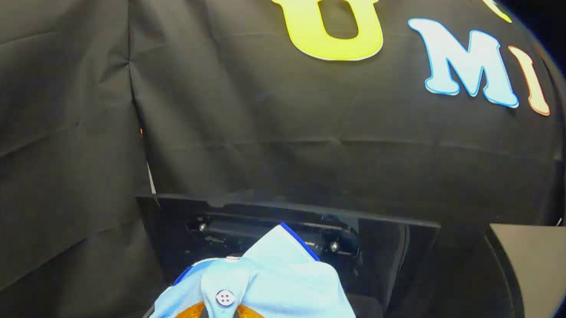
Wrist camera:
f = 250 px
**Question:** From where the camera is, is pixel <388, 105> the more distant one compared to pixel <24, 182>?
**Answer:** Yes

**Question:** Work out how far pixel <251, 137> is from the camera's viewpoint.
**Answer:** 74.1 centimeters

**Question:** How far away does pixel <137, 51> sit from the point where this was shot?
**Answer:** 62.1 centimeters

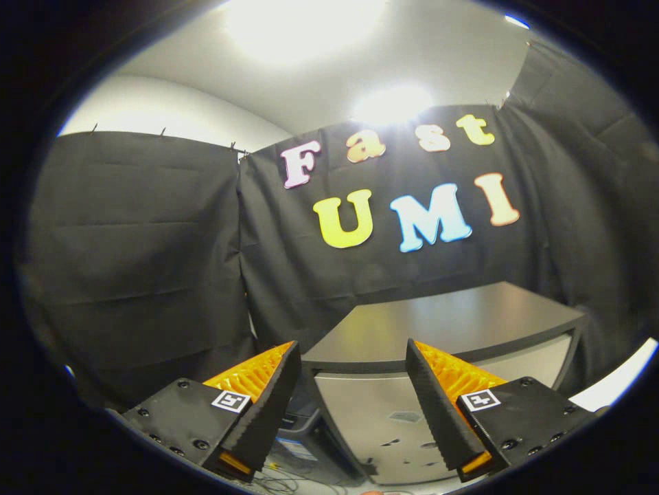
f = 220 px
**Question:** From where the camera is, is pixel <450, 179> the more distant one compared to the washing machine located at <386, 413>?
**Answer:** Yes

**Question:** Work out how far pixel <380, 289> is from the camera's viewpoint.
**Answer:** 105.6 centimeters

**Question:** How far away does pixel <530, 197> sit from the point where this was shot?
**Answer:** 76.3 centimeters

